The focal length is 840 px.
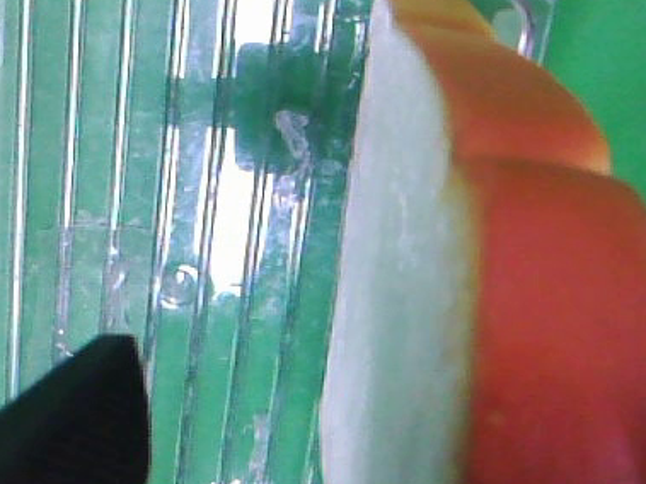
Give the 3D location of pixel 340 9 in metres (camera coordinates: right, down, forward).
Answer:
(0.004, -0.053, 0.187)

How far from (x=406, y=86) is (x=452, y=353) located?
0.197 feet

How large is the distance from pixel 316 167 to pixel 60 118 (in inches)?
2.36

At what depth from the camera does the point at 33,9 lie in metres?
0.192

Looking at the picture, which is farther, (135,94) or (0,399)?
(0,399)

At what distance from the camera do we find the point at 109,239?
21.1 cm

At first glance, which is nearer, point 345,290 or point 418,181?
point 418,181

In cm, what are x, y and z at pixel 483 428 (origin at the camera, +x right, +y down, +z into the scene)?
(1.4, 1.6, 7.2)

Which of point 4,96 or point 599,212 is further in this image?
point 4,96

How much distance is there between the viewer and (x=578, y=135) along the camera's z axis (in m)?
0.088

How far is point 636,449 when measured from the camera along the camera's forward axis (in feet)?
0.236

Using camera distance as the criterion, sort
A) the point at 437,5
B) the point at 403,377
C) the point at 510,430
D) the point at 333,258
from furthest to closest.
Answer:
the point at 333,258
the point at 437,5
the point at 403,377
the point at 510,430

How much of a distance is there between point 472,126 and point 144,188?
5.16 inches

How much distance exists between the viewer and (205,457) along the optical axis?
9.05 inches

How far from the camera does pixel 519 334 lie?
0.072 metres

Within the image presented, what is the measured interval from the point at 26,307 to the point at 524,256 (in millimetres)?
170

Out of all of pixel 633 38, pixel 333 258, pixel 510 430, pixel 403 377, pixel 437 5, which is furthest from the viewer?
pixel 333 258

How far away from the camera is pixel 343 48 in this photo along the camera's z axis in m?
0.190

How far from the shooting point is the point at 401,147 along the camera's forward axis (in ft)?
0.409

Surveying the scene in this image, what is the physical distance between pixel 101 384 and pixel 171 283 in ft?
0.355

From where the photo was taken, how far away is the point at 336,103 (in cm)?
19.5

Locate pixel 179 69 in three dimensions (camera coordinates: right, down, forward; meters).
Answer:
(-0.033, -0.040, 0.195)

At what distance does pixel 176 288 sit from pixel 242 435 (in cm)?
4.4
